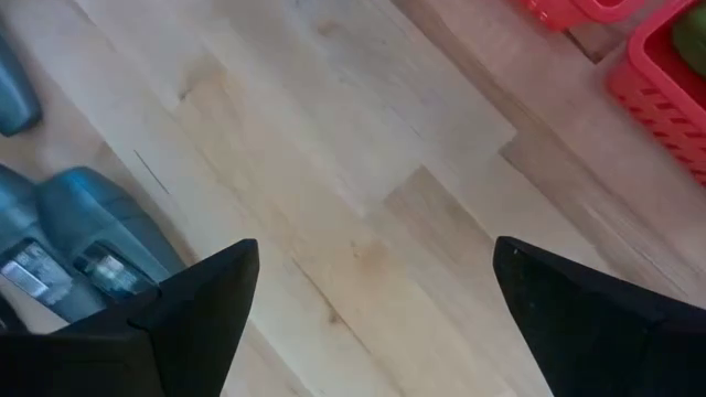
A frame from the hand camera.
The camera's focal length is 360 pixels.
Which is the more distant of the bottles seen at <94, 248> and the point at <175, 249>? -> The point at <175, 249>.
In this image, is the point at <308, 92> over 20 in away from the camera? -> No.
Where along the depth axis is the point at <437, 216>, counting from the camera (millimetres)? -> 182 mm.
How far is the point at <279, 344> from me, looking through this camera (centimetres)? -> 21 cm.
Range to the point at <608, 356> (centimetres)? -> 7 cm.
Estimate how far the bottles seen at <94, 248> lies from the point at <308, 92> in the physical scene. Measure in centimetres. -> 14 cm.
